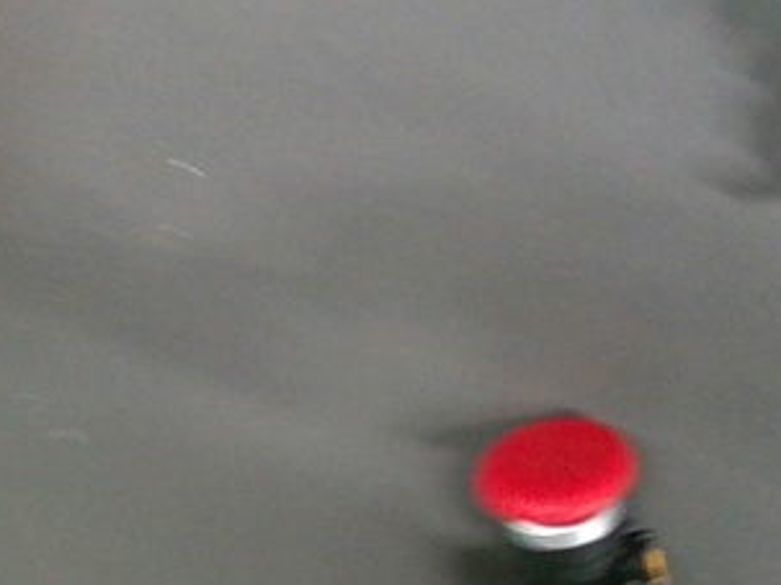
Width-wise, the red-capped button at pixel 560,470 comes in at 3 cm.
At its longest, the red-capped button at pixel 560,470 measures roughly 4 cm.
